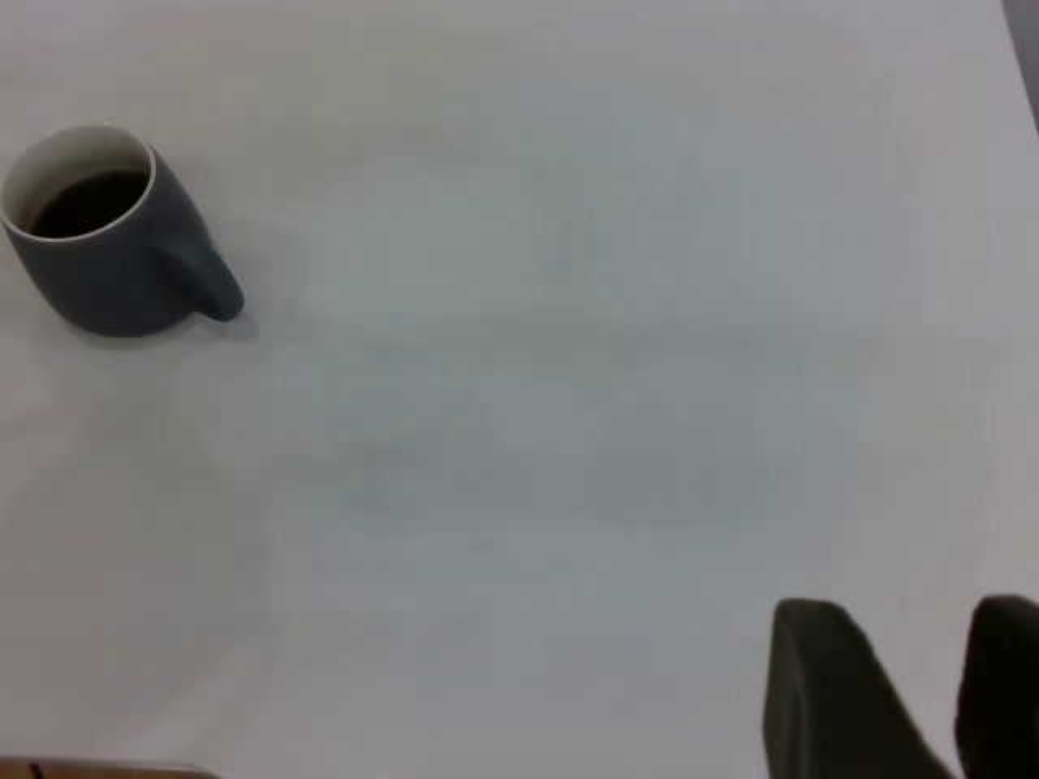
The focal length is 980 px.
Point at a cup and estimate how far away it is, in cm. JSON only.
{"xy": [106, 260], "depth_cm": 49.9}
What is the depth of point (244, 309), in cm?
57.7
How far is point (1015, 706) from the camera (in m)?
0.116
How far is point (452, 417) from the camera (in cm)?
54.2
